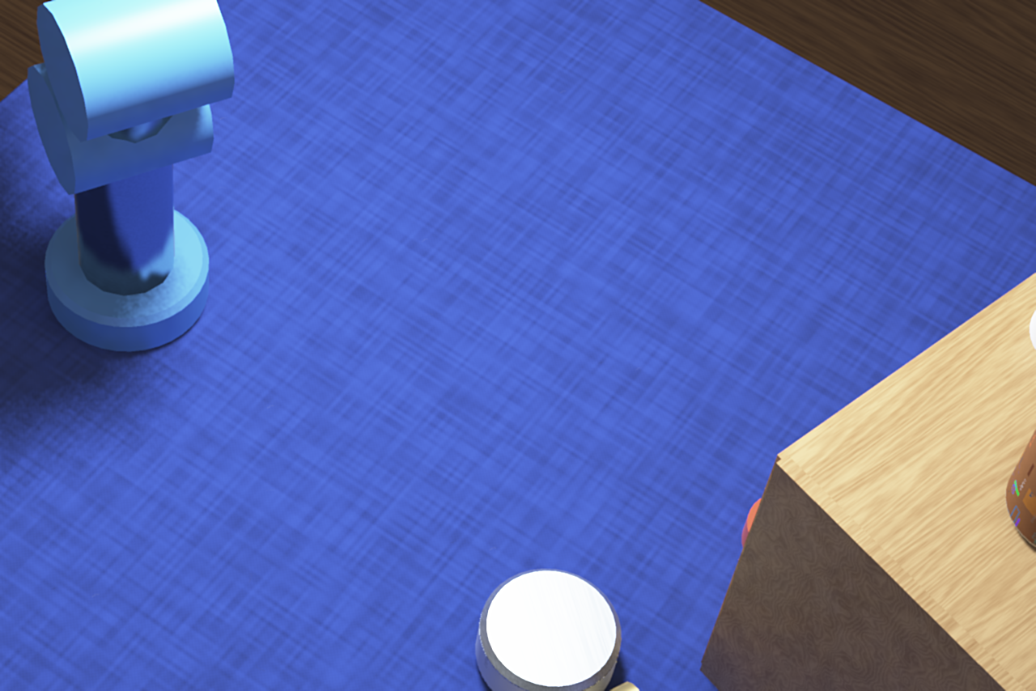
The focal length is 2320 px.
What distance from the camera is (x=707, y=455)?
1503 millimetres

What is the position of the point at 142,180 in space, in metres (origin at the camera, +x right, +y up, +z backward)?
(-0.226, 0.099, -1.395)

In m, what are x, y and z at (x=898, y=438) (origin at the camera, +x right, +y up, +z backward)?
(0.203, -0.050, -1.239)

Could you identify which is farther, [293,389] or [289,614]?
[293,389]

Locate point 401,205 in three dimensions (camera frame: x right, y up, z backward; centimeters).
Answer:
(-8.0, 9.6, -159.5)

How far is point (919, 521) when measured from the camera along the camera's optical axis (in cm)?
121.0

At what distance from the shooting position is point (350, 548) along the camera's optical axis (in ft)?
4.70

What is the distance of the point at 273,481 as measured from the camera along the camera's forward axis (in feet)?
4.78

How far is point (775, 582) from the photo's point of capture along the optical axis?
128.5 cm

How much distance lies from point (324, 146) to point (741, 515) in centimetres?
39.7

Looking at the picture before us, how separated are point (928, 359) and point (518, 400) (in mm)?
330

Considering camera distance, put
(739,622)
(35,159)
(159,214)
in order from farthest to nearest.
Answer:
(35,159), (159,214), (739,622)

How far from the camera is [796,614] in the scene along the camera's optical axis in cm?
128.4

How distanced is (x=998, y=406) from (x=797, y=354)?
0.31 m

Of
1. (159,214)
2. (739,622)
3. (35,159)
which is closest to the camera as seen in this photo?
(739,622)

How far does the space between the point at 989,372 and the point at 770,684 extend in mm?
227

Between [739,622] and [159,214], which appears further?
[159,214]

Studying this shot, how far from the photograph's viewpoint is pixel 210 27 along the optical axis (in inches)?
50.35

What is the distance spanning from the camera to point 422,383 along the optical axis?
4.958 ft

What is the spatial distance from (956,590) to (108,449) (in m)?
0.55

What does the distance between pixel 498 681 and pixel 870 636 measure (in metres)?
0.24

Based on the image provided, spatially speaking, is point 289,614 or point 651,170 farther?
point 651,170

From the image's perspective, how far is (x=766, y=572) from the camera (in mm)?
1287
